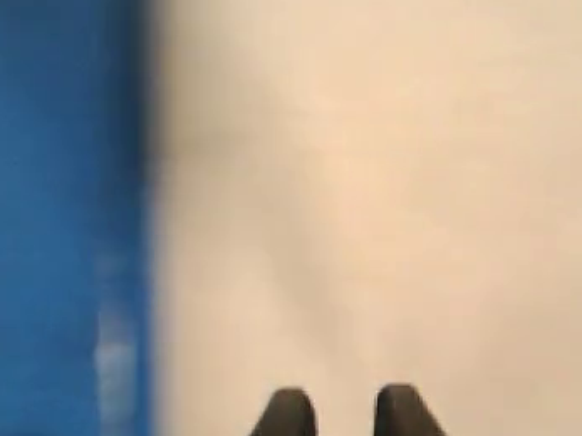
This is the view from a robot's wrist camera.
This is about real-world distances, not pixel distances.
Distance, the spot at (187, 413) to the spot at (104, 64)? That's roughly 6.6 cm.
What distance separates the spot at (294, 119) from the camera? The spot at (294, 119) sits about 13.9 cm away.
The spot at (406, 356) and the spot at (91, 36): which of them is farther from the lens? Farther: the spot at (91, 36)
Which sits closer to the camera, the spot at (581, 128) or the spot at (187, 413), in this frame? Looks like the spot at (581, 128).
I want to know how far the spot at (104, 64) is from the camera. It's 15.4 cm away.
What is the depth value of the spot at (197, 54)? Depth: 14.6 cm.
